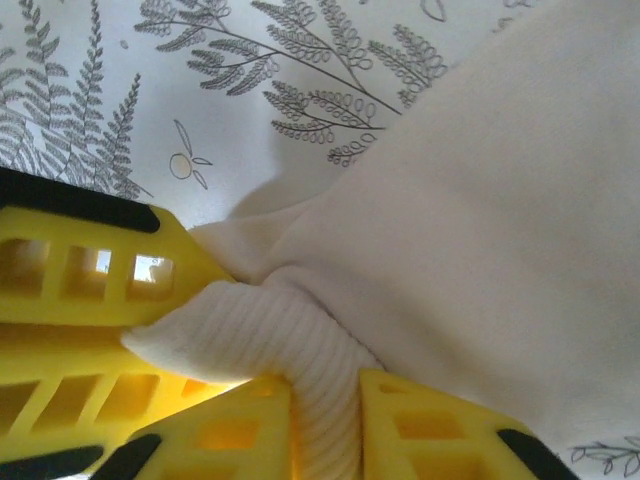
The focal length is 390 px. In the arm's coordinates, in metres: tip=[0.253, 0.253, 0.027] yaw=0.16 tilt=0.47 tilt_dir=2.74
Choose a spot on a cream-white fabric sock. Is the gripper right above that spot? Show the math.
Cream-white fabric sock: at (474, 250)
Where the gripper would land: (327, 388)
Gap right in the picture ~ 0.031 m
Gap up in the picture ~ 0.034 m
Picture right, in the arm's axes = (cos(yaw), sin(yaw)) = (cos(0.16), sin(0.16)) = (0.987, 0.159)
Picture up, in the arm's axes = (-sin(yaw), cos(yaw)) = (-0.159, 0.987)
Move = gap right * picture right + gap up * picture up = 0.031 * (0.987, 0.159) + 0.034 * (-0.159, 0.987) = (0.025, 0.038) m
New position = tip + move = (0.253, 0.253) + (0.025, 0.038) = (0.278, 0.291) m
Distance to move = sqrt(0.025**2 + 0.038**2) = 0.045 m
Lined up (within 0.02 m)? 0.045 >= 0.02, so no
